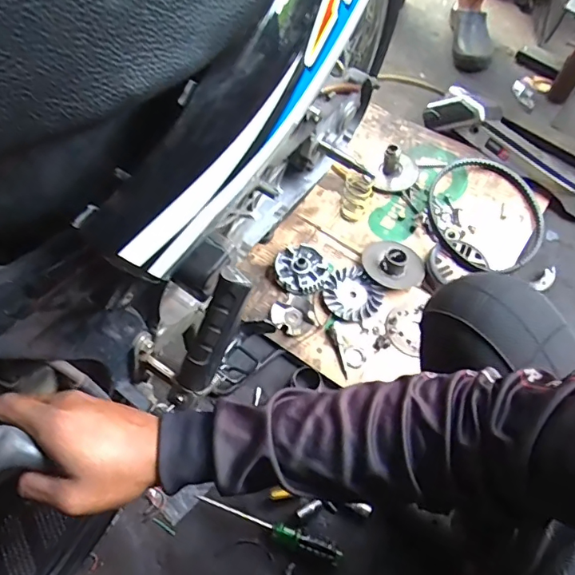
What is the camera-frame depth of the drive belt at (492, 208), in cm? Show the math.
Edges: (427, 215), (542, 215)
Real size across the line of sight ≈ 22.8 cm
Size in pixels = 542 - 427 = 115 px
Focal length ≈ 480 px
Depth = focal length · real size / size in pixels = 480 · 22.8 / 115 = 95.2 cm
